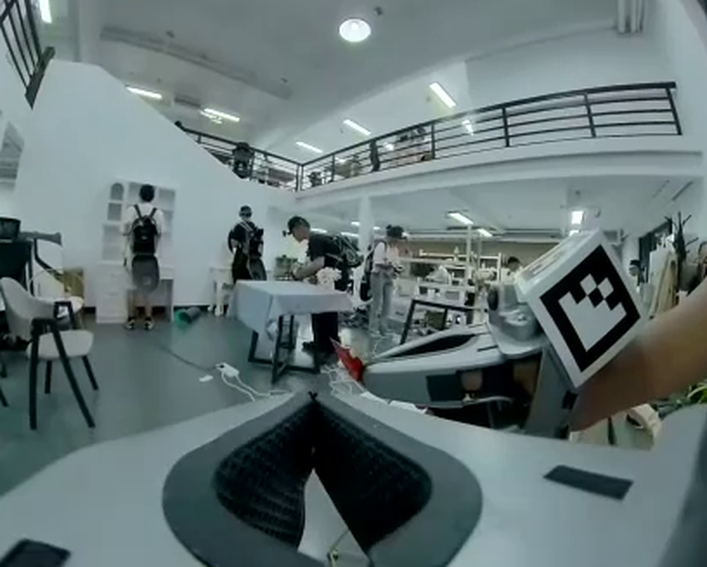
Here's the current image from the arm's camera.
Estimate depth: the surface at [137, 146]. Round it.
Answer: Roughly 2.9 m from the viewpoint.
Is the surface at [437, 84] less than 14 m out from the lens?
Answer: Yes
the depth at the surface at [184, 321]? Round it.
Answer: I'd say 3.3 m.
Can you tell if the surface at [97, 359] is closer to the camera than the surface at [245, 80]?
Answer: Yes
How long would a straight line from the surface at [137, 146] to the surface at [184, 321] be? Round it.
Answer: Approximately 2.9 m.
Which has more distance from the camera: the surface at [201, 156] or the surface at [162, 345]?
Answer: It would be the surface at [201, 156].
